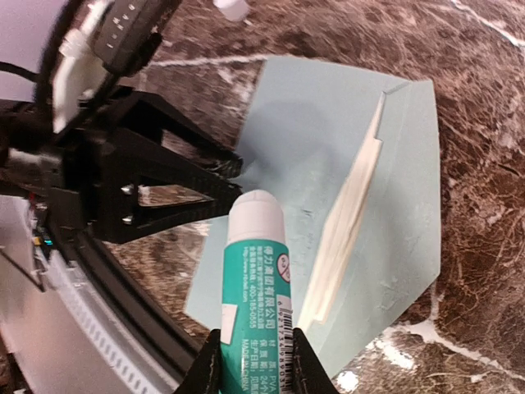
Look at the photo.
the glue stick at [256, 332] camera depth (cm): 7
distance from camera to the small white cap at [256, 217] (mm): 95
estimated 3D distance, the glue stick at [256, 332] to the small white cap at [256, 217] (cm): 4
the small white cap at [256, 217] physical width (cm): 2
